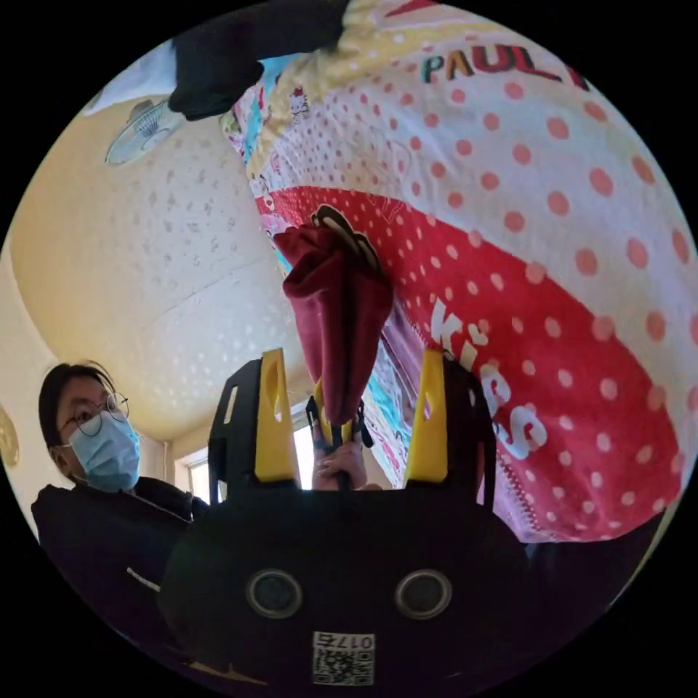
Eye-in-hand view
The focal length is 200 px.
Question: What's the z-distance of point (169, 375) from the camera?
Answer: Roughly 1428 millimetres from the viewpoint.

Question: What's the straight distance from point (256, 230) over to point (274, 191)?
Answer: I get 765 millimetres.

Question: Point (190, 280) is how far from the camera?
Answer: Maybe 1066 millimetres.

Question: In this picture, how far from the camera is point (256, 230)?
Answer: 1078 millimetres or so.

Question: Which is the closer of the two, point (395, 299) or point (440, 297)?
Answer: point (440, 297)

Question: Estimate how far from the lens point (213, 257) is.
Answer: It's 1054 millimetres away.

Question: Camera distance of point (274, 191)?
Answer: Maybe 477 millimetres.

